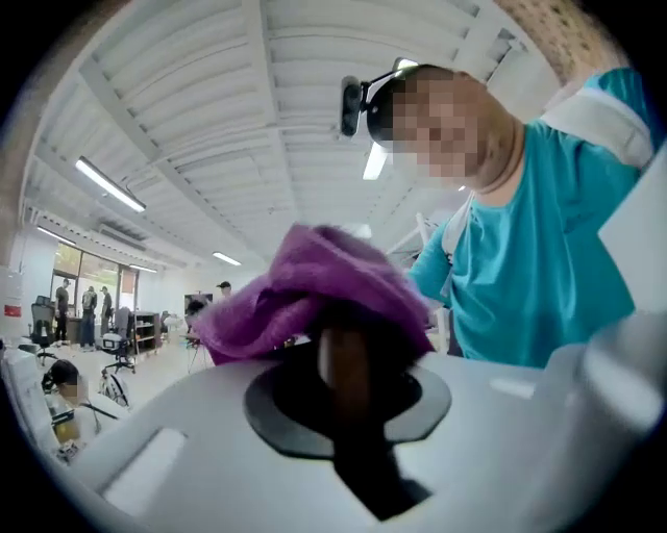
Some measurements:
**Question:** what depth is the kettle near (349, 365) at
I need it in meters. Format: JSON
**Answer:** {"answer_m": 0.07}

**Question:** what depth is pixel (335, 223) at
I need it in meters. Format: JSON
**Answer:** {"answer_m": 3.58}

**Question:** what depth is pixel (348, 197) at
I need it in meters. Format: JSON
**Answer:** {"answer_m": 2.68}

**Question:** what depth is pixel (319, 183) at
I need it in meters. Format: JSON
**Answer:** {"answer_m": 2.26}

**Question:** what depth is pixel (327, 147) at
I need it in meters. Format: JSON
**Answer:** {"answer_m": 1.64}

**Question:** what depth is pixel (291, 195) at
I need it in meters. Format: JSON
**Answer:** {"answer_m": 2.15}

**Question:** what's the real distance the kettle near (349, 365) to pixel (327, 147)
I need it in meters. Format: JSON
**Answer:** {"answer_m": 2.14}

**Question:** Relative to the camera, is pixel (377, 179) nearer than pixel (412, 211)? Format: JSON
**Answer:** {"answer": true}

